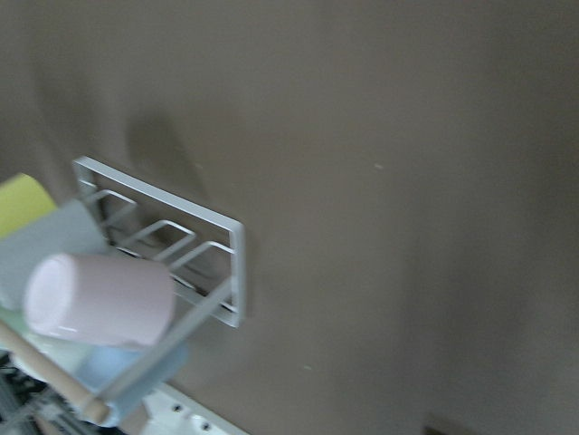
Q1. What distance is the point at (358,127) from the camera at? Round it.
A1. 0.27 meters

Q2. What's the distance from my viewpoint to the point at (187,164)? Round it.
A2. 0.40 meters

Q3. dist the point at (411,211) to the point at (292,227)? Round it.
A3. 0.11 meters

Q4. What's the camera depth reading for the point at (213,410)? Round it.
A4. 0.65 meters

